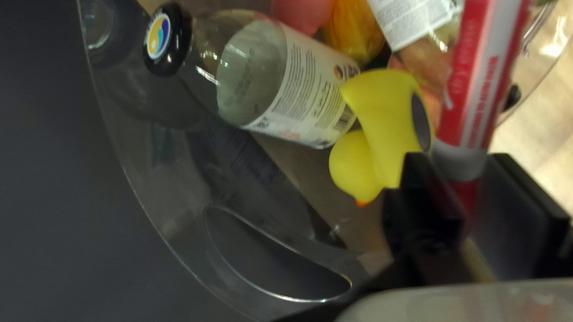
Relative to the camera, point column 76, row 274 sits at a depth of 348 millimetres.
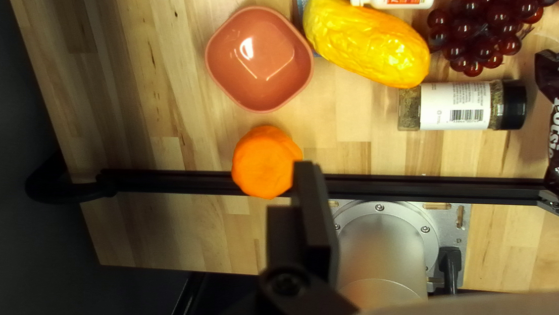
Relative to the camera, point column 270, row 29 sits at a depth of 504 millimetres.
